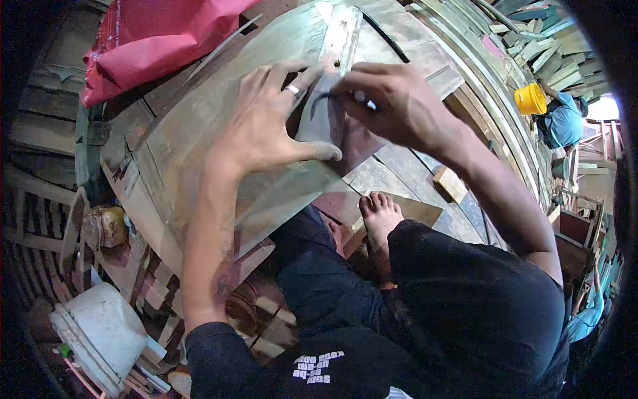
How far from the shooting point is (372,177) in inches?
38.05

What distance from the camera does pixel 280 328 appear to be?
1.078 m

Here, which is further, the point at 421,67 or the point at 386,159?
the point at 386,159

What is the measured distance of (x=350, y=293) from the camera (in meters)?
0.387

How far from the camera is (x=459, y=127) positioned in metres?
0.162

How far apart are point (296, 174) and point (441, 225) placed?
0.445 meters

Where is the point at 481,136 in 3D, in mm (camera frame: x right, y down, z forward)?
(947, -390, 842)

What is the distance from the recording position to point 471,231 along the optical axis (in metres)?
1.043

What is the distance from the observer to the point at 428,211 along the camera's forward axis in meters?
0.545

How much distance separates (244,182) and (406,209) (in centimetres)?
56.9

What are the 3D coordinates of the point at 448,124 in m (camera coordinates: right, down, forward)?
(0.129, -0.078, 0.160)

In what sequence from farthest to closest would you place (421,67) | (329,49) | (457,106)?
(457,106) → (421,67) → (329,49)

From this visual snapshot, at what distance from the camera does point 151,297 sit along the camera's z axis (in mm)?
421

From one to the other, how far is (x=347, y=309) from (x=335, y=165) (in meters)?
0.276

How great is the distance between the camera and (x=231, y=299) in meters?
0.764

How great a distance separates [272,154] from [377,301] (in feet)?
1.014

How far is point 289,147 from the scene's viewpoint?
21.5 centimetres

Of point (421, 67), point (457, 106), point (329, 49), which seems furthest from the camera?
point (457, 106)

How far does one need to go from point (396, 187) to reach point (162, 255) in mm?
997

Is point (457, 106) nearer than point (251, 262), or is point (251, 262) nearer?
point (251, 262)

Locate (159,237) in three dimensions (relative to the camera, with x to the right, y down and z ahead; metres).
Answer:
(-0.288, 0.061, 0.292)

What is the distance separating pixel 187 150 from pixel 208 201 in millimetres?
115
